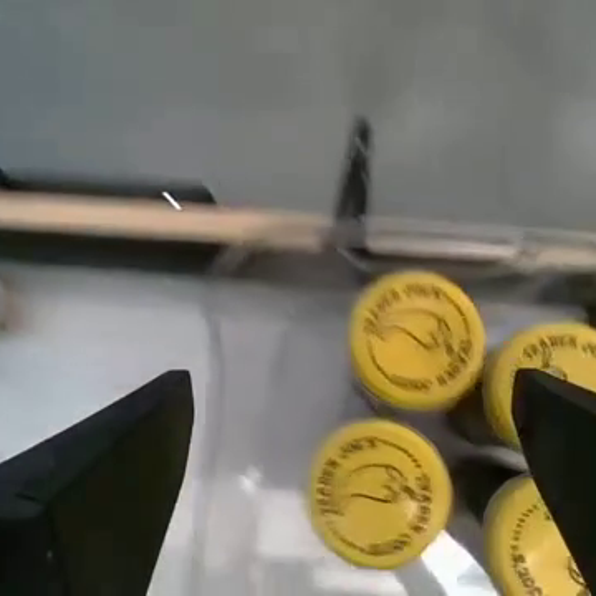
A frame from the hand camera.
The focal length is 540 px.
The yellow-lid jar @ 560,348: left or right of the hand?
right
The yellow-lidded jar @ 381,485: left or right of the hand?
right
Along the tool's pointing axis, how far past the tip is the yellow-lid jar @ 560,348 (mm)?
approx. 75 mm
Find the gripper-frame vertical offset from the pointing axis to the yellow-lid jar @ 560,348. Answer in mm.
down 27 mm
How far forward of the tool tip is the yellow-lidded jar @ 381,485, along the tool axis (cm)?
approx. 5.8 cm
